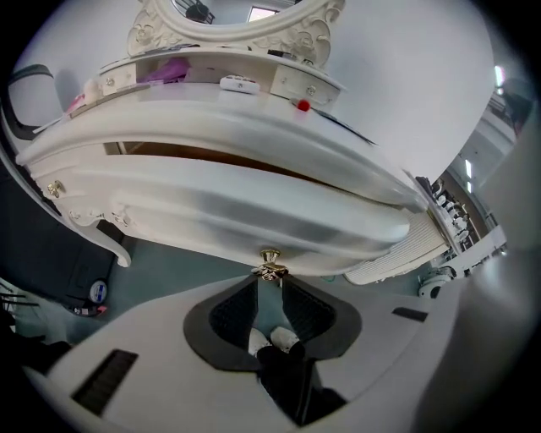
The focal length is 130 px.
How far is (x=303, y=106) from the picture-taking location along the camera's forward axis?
14.0cm

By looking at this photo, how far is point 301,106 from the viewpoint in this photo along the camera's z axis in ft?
0.464
